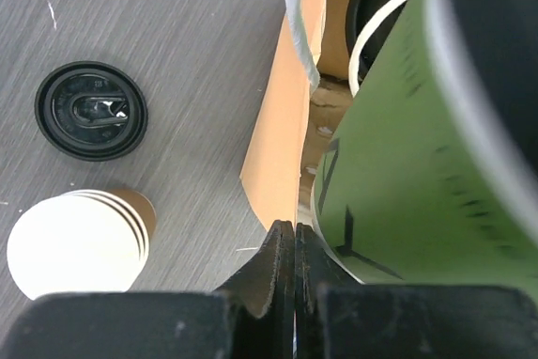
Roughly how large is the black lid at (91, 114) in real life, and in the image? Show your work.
True span ≈ 8.7 cm
Edges: (91, 62), (91, 160)
Apparent span = 160 - 62 = 98 px
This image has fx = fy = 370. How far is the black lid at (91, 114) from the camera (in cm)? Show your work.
Distance = focal length × true span / apparent span = 370 × 8.7 / 98 = 32.8 cm
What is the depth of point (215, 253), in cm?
39.7
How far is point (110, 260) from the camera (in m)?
0.265
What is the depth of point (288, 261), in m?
0.101
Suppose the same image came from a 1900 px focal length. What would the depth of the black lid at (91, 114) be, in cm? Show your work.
Distance = focal length × true span / apparent span = 1900 × 8.7 / 98 = 168.7 cm
